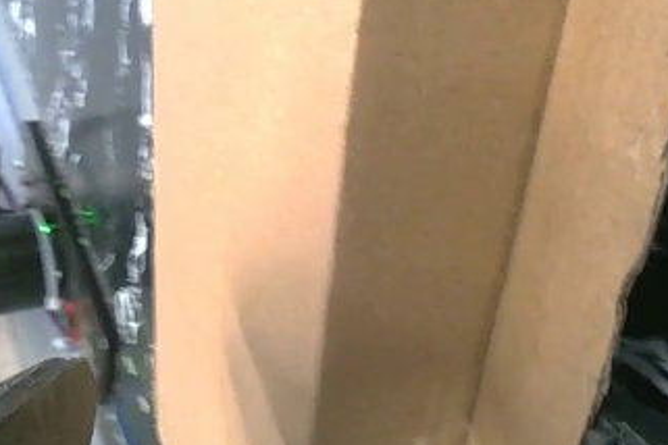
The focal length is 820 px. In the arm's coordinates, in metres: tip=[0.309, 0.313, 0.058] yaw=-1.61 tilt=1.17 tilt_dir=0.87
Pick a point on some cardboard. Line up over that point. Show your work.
Cardboard: at (379, 7)
Where the gripper would land: (302, 372)
Gap right in the picture ≈ 0.038 m
Gap up in the picture ≈ 0.062 m
Picture right, in the arm's axes = (cos(yaw), sin(yaw)) = (cos(-1.61), sin(-1.61)) = (-0.039, -0.999)
Picture up, in the arm's axes = (-sin(yaw), cos(yaw)) = (0.999, -0.039)
Move = gap right · picture right + gap up · picture up = 0.038 · (-0.039, -0.999) + 0.062 · (0.999, -0.039) = (0.060, -0.040) m
Target = tip + move = (0.309, 0.313) + (0.060, -0.040) = (0.369, 0.273) m
Distance to move = √(0.060² + (-0.040)²) = 0.072 m
Lined up before moving (within 0.02 m)? 0.072 ≥ 0.02, so no
